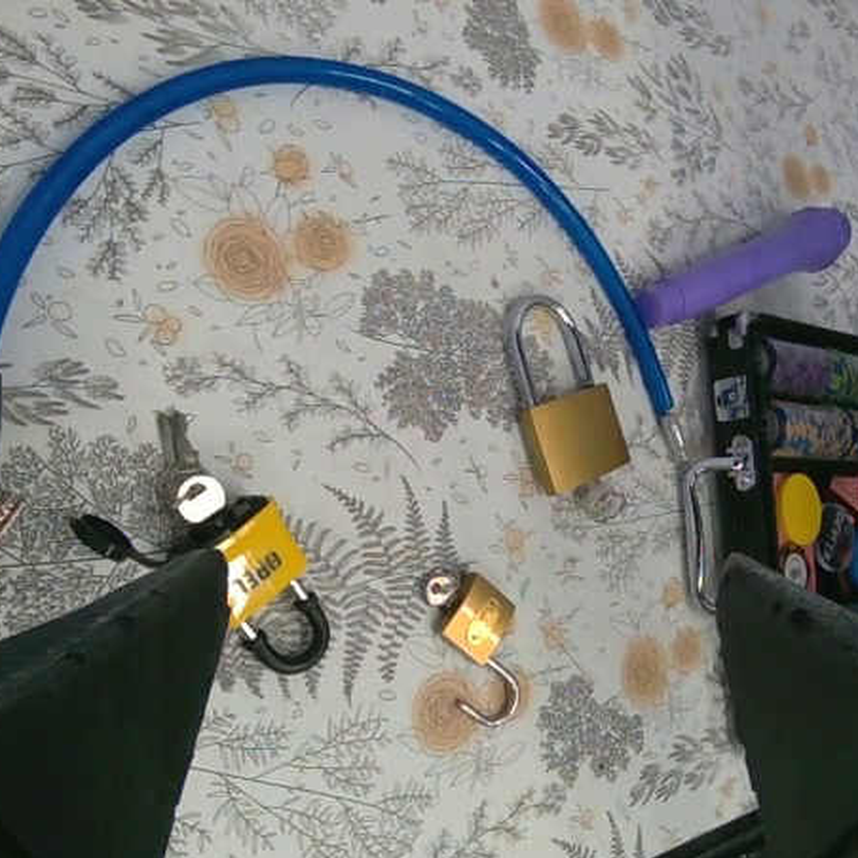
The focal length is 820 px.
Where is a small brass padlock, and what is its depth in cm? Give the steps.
Pixel: (576, 445)
Opposite edges: (530, 297), (587, 482)
Size in pixels = sqrt((587 - 530)^2 + (482 - 297)^2) = 194 px
Real size: about 11.3 cm
Distance = focal length * real size / size in pixels = 820 * 11.3 / 194 = 47.8 cm
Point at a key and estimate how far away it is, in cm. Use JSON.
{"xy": [190, 492], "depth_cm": 32.9}
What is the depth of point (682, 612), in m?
0.523
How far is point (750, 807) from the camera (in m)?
0.543
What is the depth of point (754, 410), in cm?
53.1
